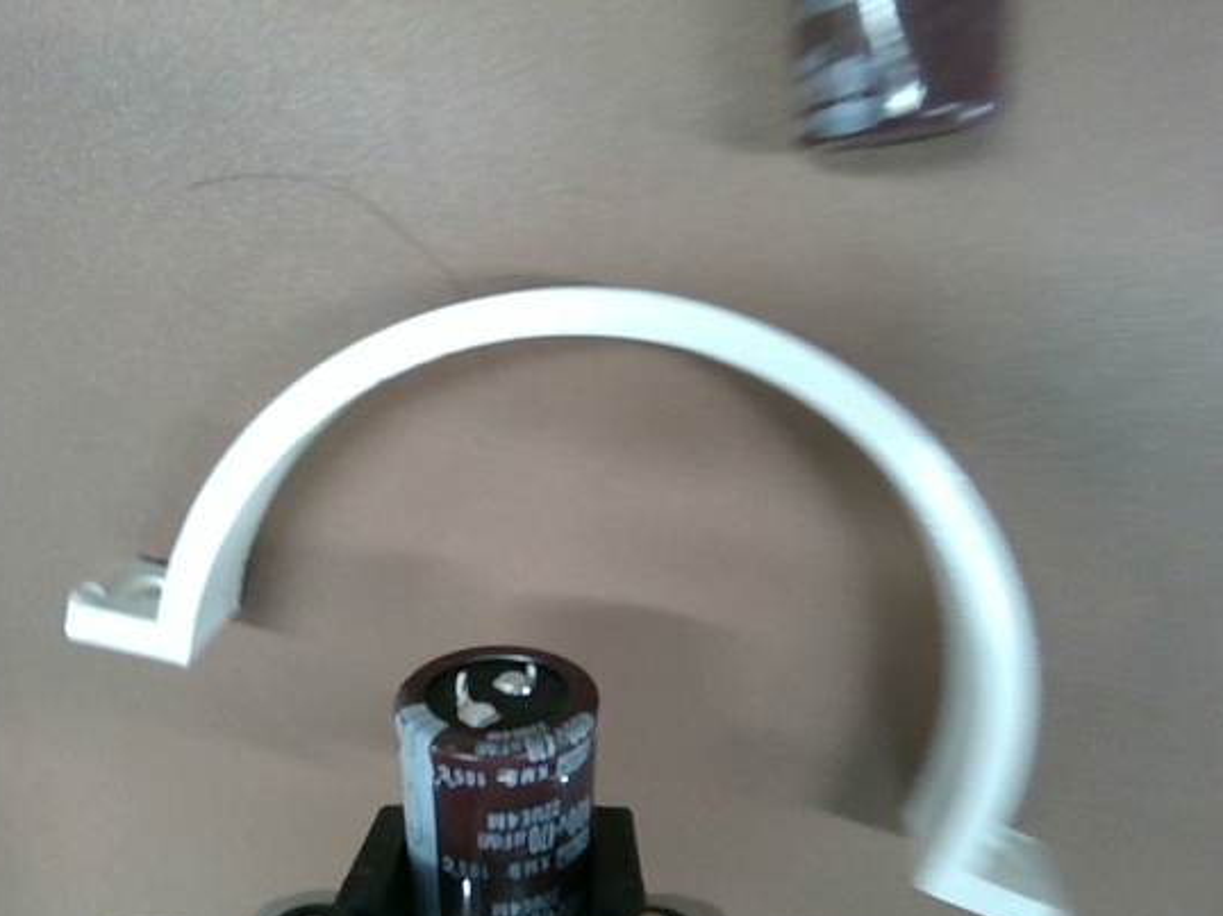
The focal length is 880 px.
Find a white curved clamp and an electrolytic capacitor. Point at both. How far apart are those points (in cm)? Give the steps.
White curved clamp: at (608, 314), depth ≈ 13.9 cm
Electrolytic capacitor: at (498, 812), depth ≈ 12.4 cm
Offset across the image ≈ 7.6 cm
Depth offset = 13.9 - 12.4 = 1.5 cm
Distance = sqrt(offset across the image^2 + depth offset^2) = sqrt(7.6^2 + 1.5^2) = 7.7 cm
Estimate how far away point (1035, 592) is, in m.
0.171
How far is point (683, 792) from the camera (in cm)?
19.4
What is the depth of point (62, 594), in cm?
19.3
